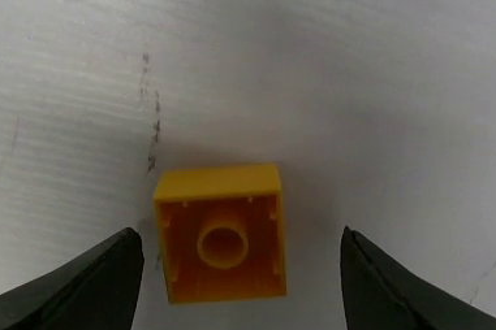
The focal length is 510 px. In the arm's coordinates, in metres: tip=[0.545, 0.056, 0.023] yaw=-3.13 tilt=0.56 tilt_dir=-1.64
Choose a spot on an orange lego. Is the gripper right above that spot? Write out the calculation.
Orange lego: at (219, 215)
Spot straight below the gripper: (240, 240)
Offset right in the picture ≈ -0.005 m
Offset up in the picture ≈ 0.015 m
Picture right, in the arm's axes = (cos(yaw), sin(yaw)) = (cos(-3.13), sin(-3.13)) = (-1.000, -0.012)
Picture up, in the arm's axes = (-sin(yaw), cos(yaw)) = (0.012, -1.000)
Move = offset right × picture right + offset up × picture up = -0.005 × (-1.000, -0.012) + 0.015 × (0.012, -1.000) = (0.005, -0.015) m
Goal = tip + move = (0.545, 0.056) + (0.005, -0.015) = (0.550, 0.041) m
Distance to move = √(0.005² + (-0.015)²) = 0.016 m
Lined up (within 0.02 m)? 0.016 < 0.02, so yes
